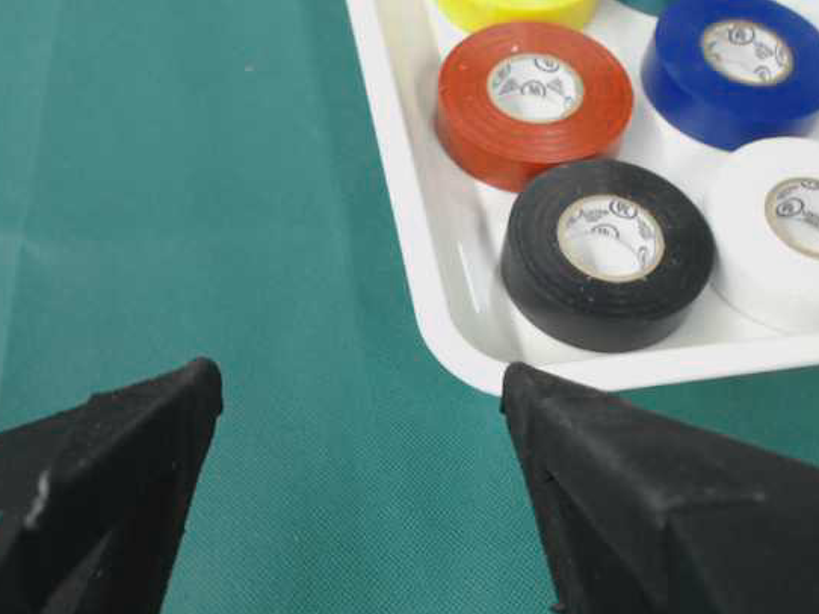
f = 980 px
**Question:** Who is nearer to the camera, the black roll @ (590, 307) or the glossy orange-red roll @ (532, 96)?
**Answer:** The black roll

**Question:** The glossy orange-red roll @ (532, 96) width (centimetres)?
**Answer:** Approximately 7.8 centimetres

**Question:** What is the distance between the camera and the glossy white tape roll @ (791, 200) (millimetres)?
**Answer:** Approximately 358 millimetres

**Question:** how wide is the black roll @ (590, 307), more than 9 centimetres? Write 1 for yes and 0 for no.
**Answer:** 0

